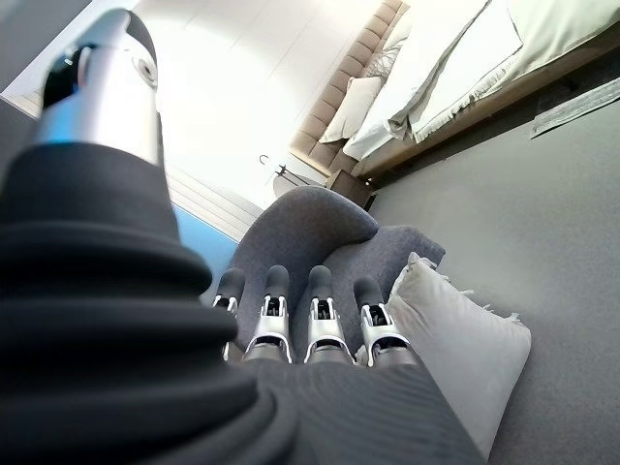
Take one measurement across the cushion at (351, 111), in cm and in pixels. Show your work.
Real size ≈ 61.5 cm
Edges: (337, 139), (368, 78)
Size in the image = sqrt((368 - 337)^2 + (139 - 78)^2) = 68 px
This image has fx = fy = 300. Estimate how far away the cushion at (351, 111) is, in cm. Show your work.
Distance = focal length * real size / size in the image = 300 * 61.5 / 68 = 271.3 cm
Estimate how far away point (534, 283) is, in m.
0.920
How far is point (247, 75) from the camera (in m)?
2.811
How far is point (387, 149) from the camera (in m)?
2.198
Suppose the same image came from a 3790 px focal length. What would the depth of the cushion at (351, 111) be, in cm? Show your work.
Distance = focal length * real size / size in the image = 3790 * 61.5 / 68 = 3427.7 cm
